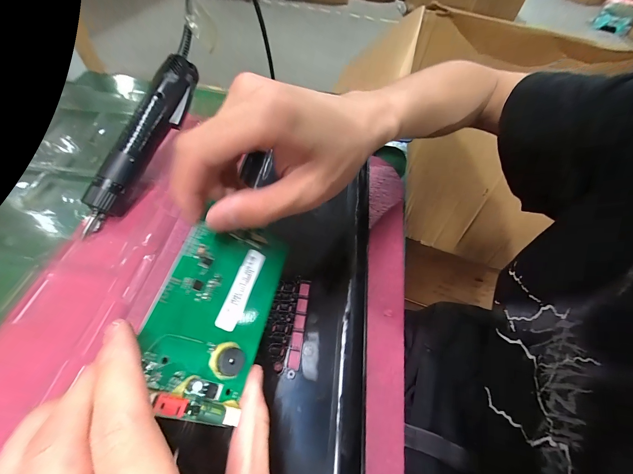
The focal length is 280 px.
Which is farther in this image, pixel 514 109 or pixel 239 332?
pixel 514 109

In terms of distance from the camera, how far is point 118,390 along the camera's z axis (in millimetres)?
96

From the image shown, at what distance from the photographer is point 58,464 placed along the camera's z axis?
0.09 meters

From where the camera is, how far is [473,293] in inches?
27.94

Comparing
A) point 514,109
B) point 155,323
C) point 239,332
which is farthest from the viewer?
point 514,109

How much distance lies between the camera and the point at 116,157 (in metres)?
0.28

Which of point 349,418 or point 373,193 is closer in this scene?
point 349,418

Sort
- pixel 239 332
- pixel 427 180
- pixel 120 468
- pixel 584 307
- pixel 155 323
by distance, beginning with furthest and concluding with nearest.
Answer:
pixel 427 180 > pixel 584 307 > pixel 239 332 > pixel 155 323 > pixel 120 468

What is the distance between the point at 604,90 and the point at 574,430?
0.854ft

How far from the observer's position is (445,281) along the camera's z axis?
0.72m

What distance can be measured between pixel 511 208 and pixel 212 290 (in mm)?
505

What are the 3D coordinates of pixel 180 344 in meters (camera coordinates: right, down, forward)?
(-0.066, 0.052, 0.135)

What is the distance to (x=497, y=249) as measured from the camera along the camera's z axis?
51.3 cm

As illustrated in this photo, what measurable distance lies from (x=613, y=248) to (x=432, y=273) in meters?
0.47

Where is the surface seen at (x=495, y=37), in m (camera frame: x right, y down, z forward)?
(0.510, -0.570, 0.792)

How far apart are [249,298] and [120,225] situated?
0.692ft

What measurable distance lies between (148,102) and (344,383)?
1.106ft

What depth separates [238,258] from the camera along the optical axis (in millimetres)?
167

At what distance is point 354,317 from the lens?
0.25 m

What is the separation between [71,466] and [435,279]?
748 millimetres

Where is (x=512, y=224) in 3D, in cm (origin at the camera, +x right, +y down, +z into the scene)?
(34.1, -2.1, 48.2)

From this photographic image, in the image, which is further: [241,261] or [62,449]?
[241,261]

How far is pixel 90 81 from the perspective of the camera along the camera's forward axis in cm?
48.2
